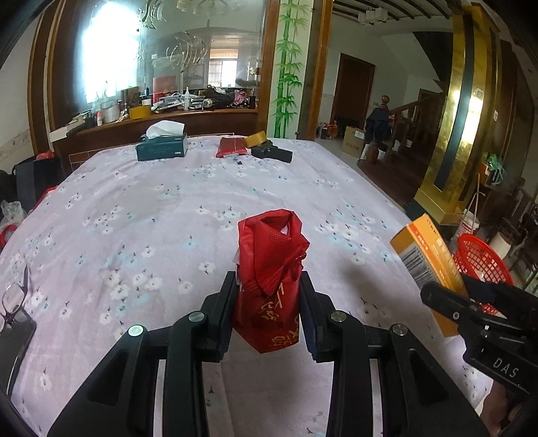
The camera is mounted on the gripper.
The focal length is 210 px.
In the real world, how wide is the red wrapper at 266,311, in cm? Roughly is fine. About 3 cm, judging by the image.
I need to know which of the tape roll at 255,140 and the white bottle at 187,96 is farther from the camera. The white bottle is the farther one.
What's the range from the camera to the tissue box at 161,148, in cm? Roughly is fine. Its depth is about 49 cm.
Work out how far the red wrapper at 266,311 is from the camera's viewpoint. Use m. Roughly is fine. Around 0.10 m.
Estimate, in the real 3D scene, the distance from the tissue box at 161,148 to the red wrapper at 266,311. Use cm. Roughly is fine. About 55 cm apart.
